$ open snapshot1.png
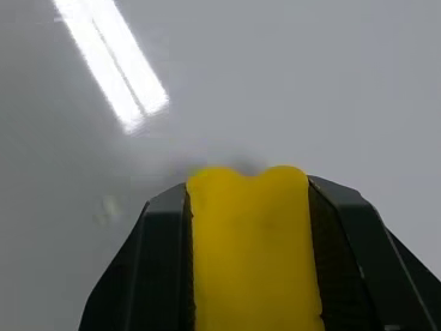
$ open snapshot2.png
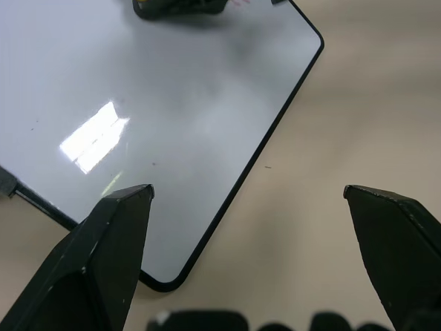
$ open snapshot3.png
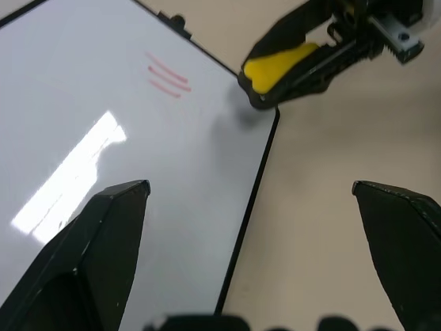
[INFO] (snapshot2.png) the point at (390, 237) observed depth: 3 inches.
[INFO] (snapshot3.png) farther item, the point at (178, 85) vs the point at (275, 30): The point at (178, 85).
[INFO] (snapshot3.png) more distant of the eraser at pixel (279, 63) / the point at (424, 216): The eraser at pixel (279, 63).
